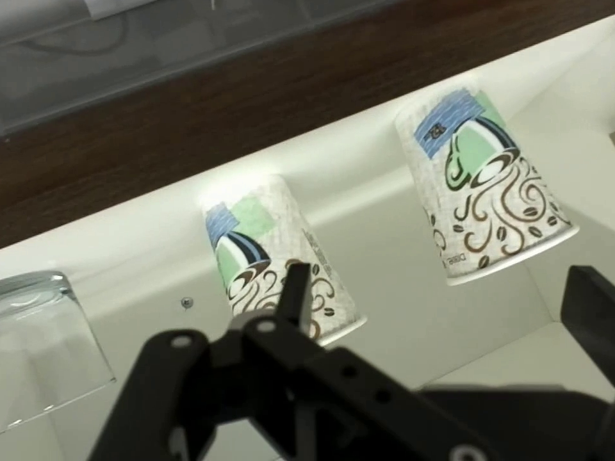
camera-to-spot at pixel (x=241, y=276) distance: 29 cm
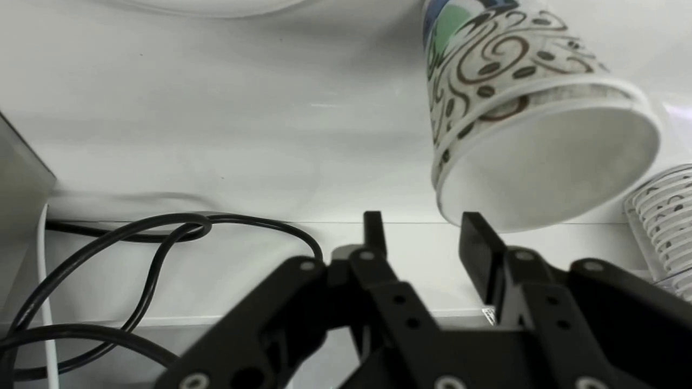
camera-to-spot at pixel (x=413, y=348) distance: 8 cm
